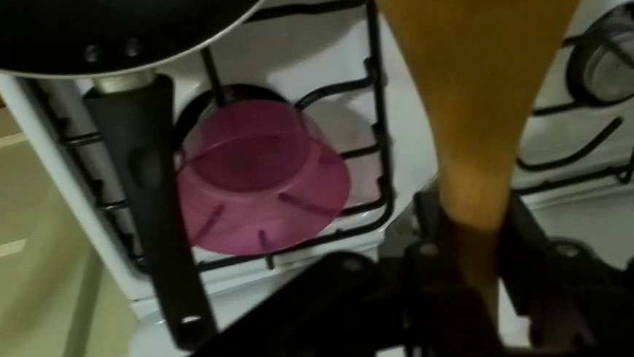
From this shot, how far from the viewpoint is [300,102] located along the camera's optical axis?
366mm

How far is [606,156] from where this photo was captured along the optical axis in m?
0.489

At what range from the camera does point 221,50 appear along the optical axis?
1.225 feet

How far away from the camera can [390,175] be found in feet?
1.500

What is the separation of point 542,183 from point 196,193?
1.051ft

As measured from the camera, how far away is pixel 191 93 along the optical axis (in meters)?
0.393

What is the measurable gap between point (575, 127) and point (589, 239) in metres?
0.111

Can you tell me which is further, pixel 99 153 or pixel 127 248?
pixel 127 248

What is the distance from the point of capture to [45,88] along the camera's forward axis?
36.0cm

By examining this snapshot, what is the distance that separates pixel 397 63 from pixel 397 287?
29.6 centimetres

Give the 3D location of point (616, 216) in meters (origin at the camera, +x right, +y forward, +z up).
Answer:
(0.292, 0.500, -0.038)

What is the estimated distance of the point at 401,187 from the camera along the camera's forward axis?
0.470 metres

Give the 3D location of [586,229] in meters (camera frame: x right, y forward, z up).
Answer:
(0.260, 0.496, -0.049)

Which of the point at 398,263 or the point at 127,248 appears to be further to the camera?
the point at 127,248

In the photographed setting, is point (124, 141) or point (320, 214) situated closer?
point (124, 141)

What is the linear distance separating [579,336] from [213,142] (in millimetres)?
251

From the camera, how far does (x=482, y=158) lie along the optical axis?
14.2 cm

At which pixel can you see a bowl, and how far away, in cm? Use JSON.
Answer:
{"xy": [252, 201], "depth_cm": 41.1}
